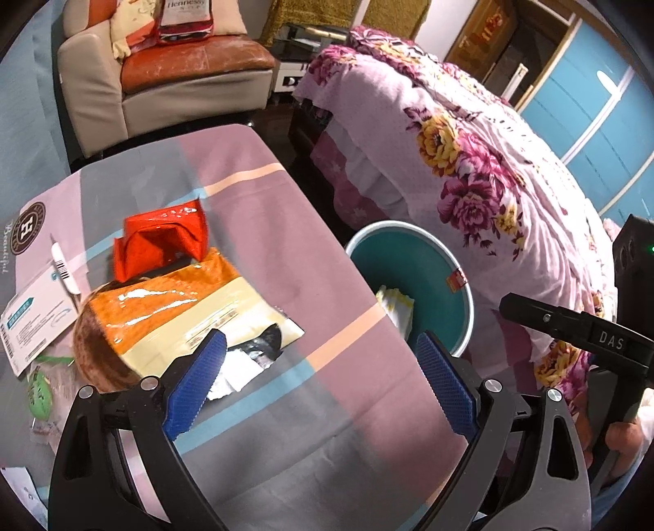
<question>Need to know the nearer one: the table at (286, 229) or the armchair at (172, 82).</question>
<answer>The table.</answer>
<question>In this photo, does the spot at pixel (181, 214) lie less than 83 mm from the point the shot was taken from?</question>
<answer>Nope.</answer>
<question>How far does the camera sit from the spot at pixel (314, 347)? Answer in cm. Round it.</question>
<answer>About 21 cm.</answer>
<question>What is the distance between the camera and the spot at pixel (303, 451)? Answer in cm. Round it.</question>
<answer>About 16 cm.</answer>
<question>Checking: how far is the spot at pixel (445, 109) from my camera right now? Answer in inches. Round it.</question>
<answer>About 17 in.</answer>
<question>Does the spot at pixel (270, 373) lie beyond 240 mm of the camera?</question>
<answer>Nope.</answer>
